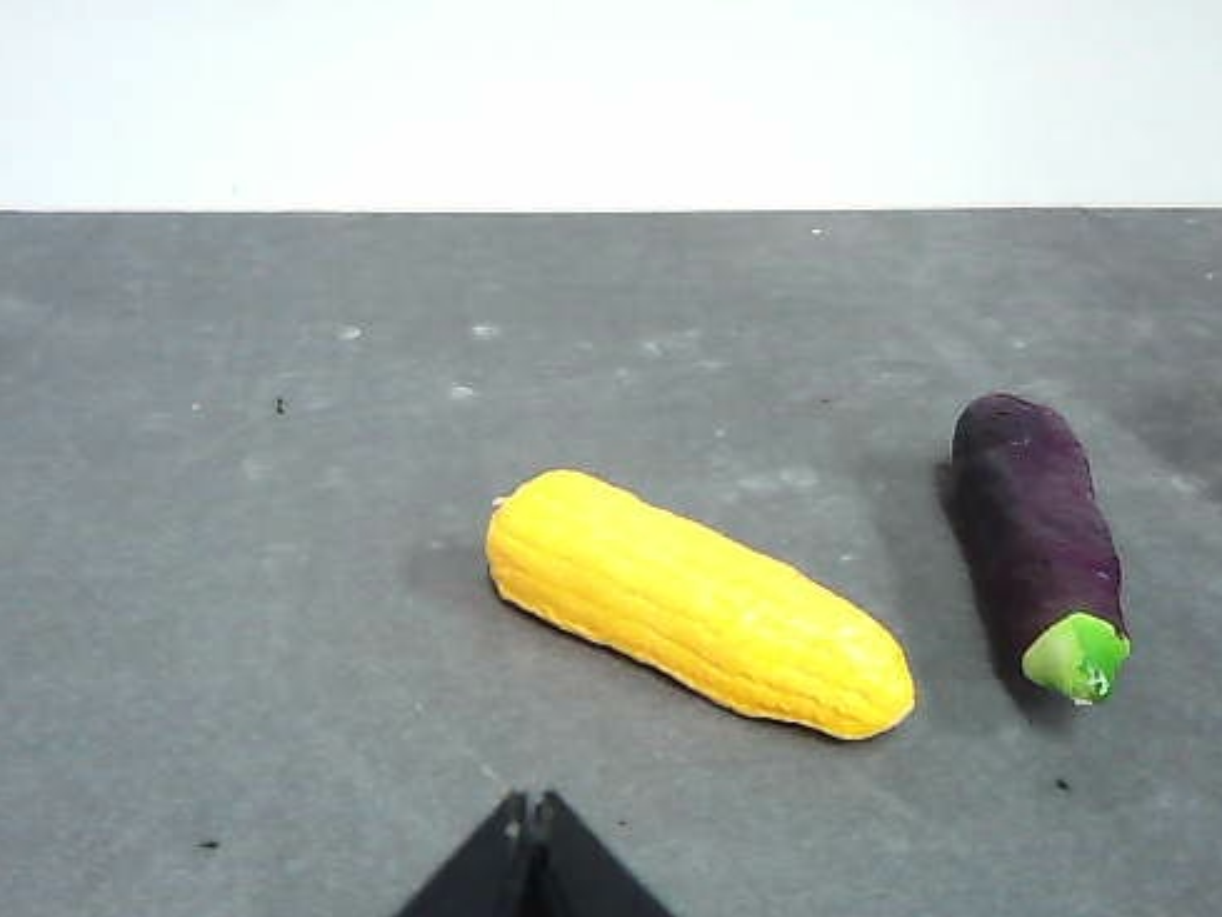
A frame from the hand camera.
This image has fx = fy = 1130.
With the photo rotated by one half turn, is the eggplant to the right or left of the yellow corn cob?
left
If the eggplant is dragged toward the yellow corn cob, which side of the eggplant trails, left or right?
right
